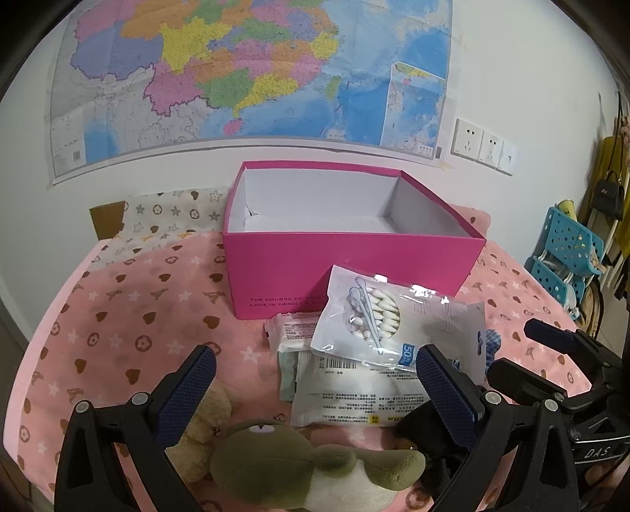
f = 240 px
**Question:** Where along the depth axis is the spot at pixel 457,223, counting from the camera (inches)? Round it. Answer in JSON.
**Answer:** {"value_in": 11}

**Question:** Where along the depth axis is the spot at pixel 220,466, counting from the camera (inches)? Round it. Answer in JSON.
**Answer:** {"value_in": 4}

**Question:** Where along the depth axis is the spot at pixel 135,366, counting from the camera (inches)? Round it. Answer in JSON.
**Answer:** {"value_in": 7}

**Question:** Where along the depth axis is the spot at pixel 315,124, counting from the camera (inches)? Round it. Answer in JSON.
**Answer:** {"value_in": 15}

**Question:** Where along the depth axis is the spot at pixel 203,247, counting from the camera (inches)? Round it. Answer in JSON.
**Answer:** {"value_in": 14}

